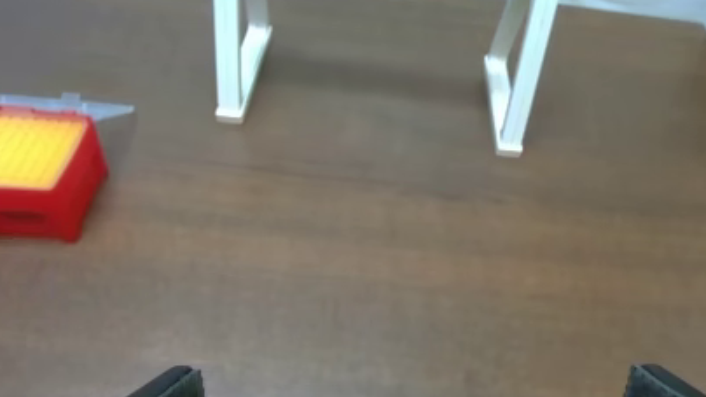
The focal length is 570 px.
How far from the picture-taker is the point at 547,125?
0.616 meters

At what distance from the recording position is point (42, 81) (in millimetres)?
603

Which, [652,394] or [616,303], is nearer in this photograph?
[652,394]

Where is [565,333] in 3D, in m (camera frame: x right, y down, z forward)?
(0.169, 0.107, 0.440)

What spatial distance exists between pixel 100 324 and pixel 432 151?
12.90 inches

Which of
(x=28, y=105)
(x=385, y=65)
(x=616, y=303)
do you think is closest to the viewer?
(x=616, y=303)

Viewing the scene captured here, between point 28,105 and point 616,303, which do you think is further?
point 28,105

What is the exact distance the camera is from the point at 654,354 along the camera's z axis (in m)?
0.431

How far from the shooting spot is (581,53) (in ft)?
2.378

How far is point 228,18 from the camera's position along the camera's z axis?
520 mm

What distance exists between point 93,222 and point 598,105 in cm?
54.1

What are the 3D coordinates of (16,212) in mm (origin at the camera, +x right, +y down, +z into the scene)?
(-245, 10, 447)

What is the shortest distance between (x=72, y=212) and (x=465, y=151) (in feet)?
1.160

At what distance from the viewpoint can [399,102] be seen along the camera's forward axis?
62.5 cm

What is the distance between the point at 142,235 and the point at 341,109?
0.237 metres

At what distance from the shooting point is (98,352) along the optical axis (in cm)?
41.1

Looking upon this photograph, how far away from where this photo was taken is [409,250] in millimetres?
487

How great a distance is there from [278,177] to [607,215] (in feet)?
1.029

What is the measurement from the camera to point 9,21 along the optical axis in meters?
0.665

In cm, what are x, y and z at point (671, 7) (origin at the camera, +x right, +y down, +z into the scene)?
(48.5, -29.0, 81.8)

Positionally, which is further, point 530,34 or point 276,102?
point 276,102

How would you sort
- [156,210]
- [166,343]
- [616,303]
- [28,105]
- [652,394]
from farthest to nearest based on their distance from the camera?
[28,105]
[156,210]
[616,303]
[166,343]
[652,394]

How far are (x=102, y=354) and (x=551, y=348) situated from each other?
0.324 metres
